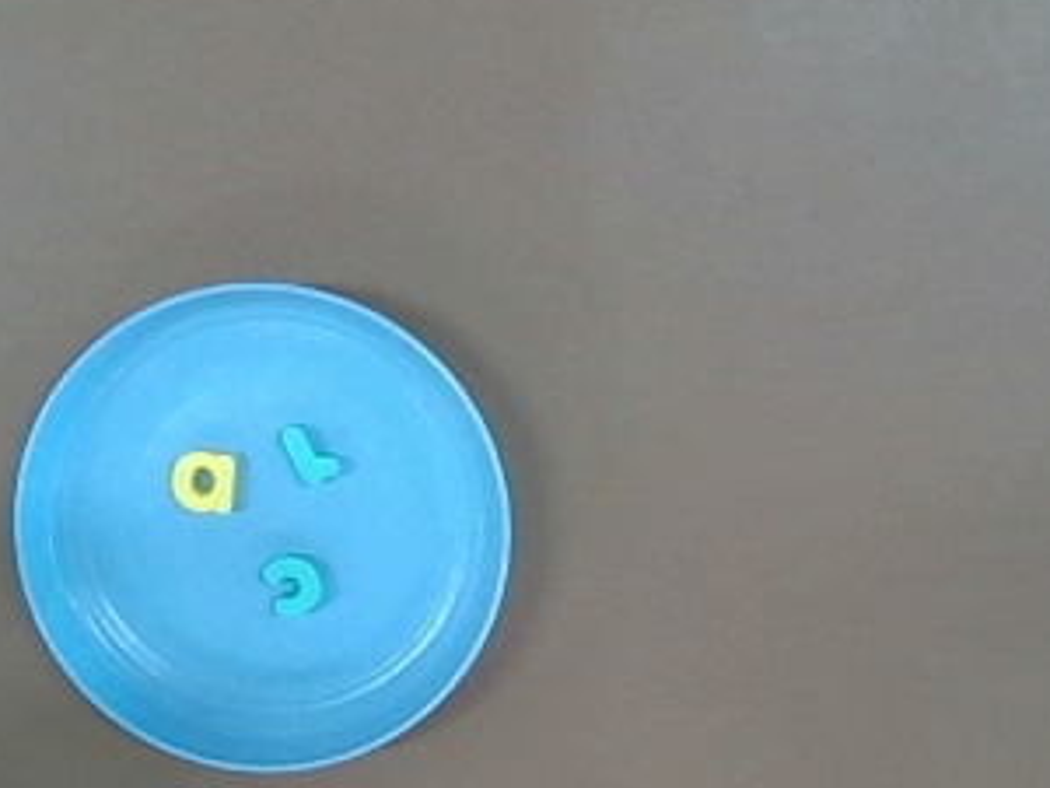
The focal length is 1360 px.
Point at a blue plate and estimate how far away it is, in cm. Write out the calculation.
Position in the image: (99, 618)
Edges: (15, 528), (512, 528)
Size in pixels = 512 - 15 = 497 px
Real size ~ 19.9 cm
Distance from the camera = focal length * real size / size in pixels = 1360 * 19.9 / 497 = 54.5 cm
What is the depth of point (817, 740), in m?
0.572
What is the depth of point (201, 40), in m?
0.542
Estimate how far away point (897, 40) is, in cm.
53.7
